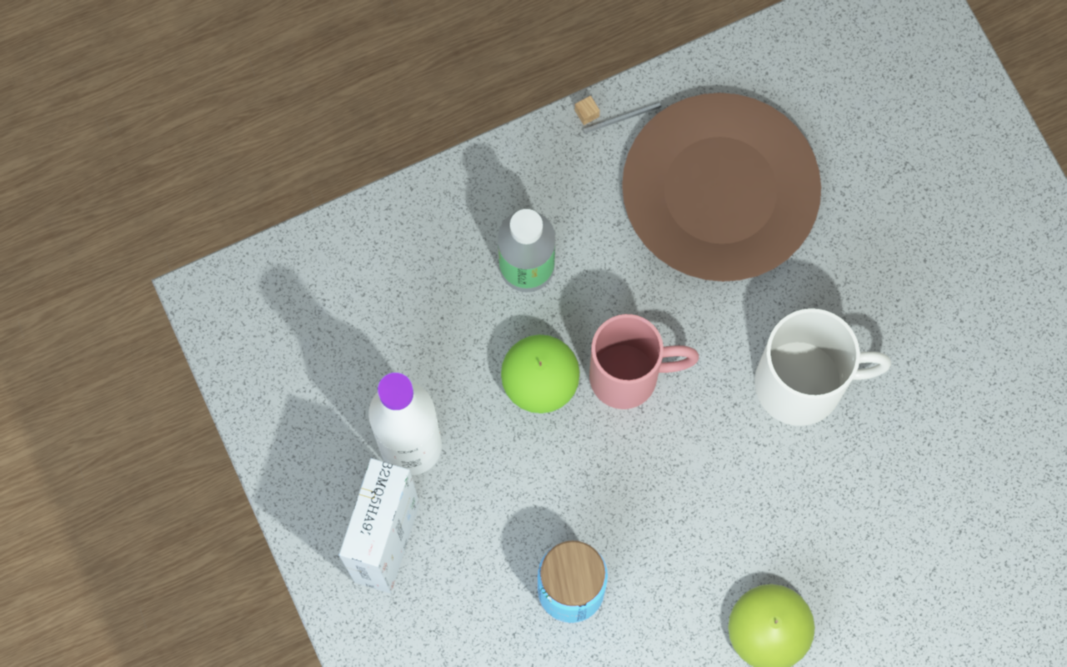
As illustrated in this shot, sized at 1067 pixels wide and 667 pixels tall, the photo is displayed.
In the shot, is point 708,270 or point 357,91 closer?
point 708,270

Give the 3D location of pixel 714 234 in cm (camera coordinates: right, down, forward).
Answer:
(18.0, -9.8, 210.4)

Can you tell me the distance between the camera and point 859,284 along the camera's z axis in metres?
2.095

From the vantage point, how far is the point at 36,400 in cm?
290.7

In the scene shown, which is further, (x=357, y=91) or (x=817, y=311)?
(x=357, y=91)

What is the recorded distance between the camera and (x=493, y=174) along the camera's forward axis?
212.5 centimetres

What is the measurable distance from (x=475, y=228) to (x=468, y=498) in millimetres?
273

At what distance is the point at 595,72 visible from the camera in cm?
302.9

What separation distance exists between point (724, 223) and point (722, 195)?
0.029 meters

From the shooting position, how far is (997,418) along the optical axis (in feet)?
6.757

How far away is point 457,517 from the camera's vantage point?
203.6 centimetres

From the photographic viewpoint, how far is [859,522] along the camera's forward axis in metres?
2.034

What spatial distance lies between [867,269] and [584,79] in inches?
39.69

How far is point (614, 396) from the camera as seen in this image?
6.619 feet

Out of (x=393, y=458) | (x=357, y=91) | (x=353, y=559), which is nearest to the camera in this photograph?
(x=353, y=559)

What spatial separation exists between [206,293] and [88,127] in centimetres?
99.8

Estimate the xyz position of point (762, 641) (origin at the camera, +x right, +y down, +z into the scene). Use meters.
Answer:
(0.208, 0.281, 1.936)

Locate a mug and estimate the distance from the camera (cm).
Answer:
(811, 367), 206.9 cm
